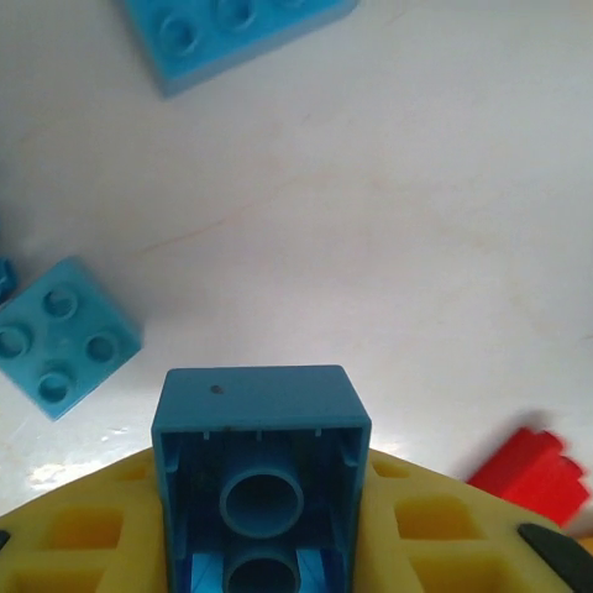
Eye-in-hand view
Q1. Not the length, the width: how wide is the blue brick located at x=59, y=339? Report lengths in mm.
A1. 32 millimetres.

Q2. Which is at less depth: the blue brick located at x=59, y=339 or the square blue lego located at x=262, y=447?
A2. The square blue lego.

